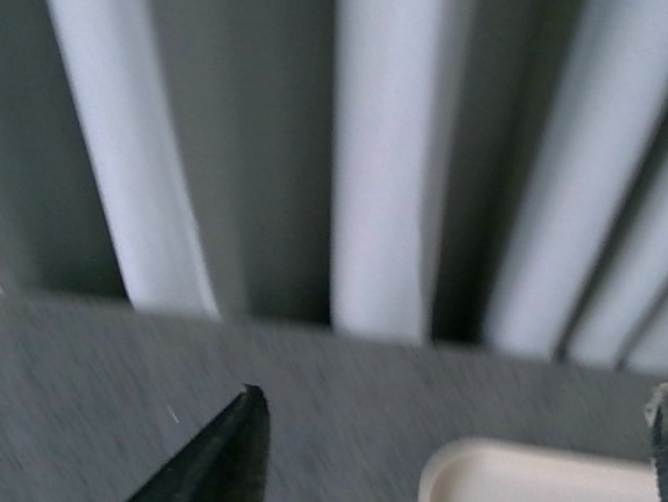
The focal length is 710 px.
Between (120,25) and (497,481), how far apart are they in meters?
0.286

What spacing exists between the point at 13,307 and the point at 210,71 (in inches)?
8.44

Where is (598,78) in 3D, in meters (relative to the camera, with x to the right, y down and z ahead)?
(0.112, -0.073, 0.290)

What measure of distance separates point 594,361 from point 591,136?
17.8cm

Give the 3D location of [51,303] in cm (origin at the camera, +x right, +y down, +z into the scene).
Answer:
(-17.4, 3.3, 44.9)

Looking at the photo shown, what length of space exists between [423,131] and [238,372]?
7.24 inches

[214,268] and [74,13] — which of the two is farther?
[214,268]

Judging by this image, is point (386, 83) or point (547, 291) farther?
point (547, 291)

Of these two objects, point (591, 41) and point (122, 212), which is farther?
point (122, 212)

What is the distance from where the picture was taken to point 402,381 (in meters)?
0.415

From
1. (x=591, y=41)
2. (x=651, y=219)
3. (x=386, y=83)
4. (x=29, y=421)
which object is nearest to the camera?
(x=591, y=41)

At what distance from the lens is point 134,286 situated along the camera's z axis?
0.449m

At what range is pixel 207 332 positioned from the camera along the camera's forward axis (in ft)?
1.434

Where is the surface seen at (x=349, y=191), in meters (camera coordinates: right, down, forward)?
(0.009, -0.032, 0.375)

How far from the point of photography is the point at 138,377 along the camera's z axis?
411 mm

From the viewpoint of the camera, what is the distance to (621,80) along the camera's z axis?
28.0cm

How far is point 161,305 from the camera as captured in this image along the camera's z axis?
452 mm

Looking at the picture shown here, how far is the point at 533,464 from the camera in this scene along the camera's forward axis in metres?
0.368

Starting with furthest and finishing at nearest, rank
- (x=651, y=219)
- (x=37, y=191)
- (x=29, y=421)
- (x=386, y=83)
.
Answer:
(x=37, y=191)
(x=29, y=421)
(x=651, y=219)
(x=386, y=83)

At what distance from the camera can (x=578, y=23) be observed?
0.967 feet

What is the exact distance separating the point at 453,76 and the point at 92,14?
153mm

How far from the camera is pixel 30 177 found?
0.424 meters

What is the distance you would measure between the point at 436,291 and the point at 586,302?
89mm
